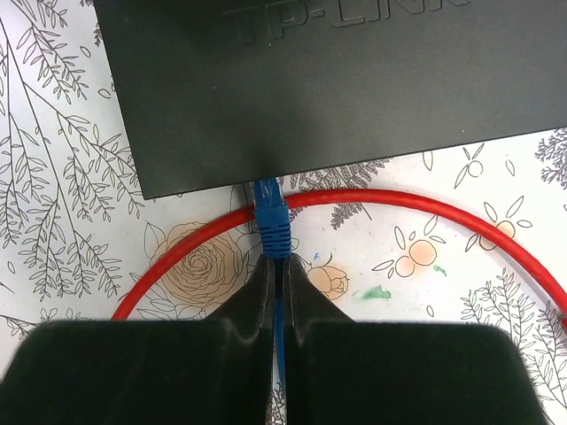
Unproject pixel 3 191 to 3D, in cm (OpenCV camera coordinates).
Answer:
(-11.9, -1.0, 14.6)

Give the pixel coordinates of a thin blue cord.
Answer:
[279, 305]

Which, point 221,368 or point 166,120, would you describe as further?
point 166,120

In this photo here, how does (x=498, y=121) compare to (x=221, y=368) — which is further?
(x=498, y=121)

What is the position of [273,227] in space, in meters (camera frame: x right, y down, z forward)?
(-0.004, 0.004, 0.133)

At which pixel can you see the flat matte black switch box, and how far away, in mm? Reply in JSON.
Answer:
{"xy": [354, 80], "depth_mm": 113}

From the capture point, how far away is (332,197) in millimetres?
144

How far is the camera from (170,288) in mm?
155

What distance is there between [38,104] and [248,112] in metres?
0.091

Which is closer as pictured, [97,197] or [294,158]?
[294,158]

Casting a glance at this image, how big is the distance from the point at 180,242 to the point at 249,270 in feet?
0.106

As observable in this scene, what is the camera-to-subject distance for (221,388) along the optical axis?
0.115ft

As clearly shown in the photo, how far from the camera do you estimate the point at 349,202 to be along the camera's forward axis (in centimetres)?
14.7

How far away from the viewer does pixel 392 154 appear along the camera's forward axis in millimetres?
119

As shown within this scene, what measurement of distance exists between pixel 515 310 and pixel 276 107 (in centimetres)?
14.2

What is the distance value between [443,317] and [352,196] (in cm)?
7.3

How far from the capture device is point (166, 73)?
11.2 centimetres

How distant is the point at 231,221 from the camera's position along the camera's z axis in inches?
5.73

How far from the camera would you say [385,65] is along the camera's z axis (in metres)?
0.112
